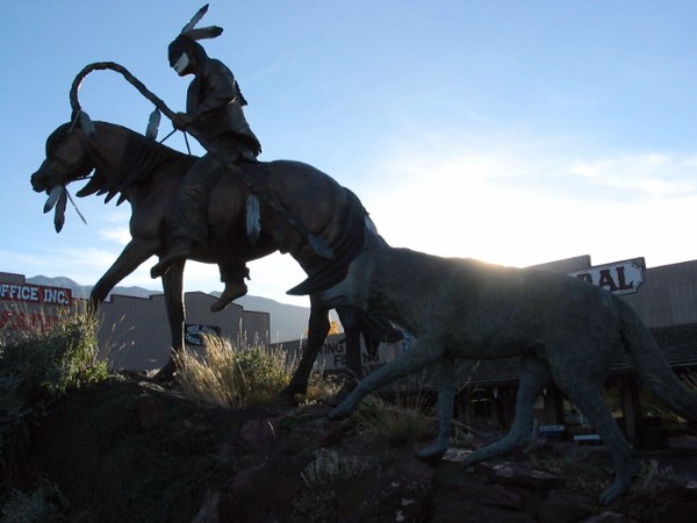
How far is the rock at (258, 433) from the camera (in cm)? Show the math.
Edge pixels: (239, 432), (276, 432)
Actual size ≈ 28.5 cm
Apparent size = 276 − 239 = 37 px
Focal length ≈ 820 px
Depth = focal length × actual size ÷ apparent size = 820 × 28.5 ÷ 37 = 631.6 cm
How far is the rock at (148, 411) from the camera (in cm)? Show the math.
Edge pixels: (146, 393), (146, 429)
Actual size ≈ 29.5 cm
Apparent size = 429 − 393 = 36 px
Depth = focal length × actual size ÷ apparent size = 820 × 29.5 ÷ 36 = 671.9 cm
